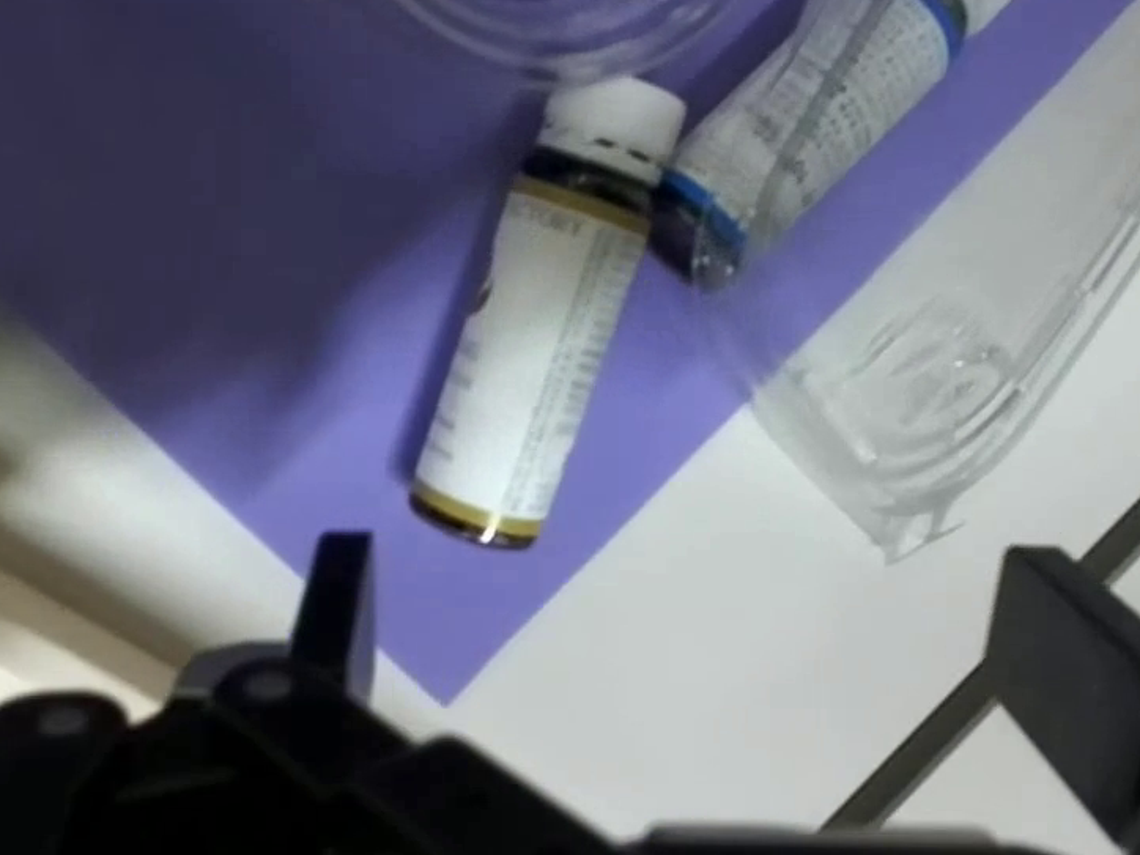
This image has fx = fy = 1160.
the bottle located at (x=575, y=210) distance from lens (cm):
18.6
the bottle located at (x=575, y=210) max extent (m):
0.080
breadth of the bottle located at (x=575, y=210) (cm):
2.3
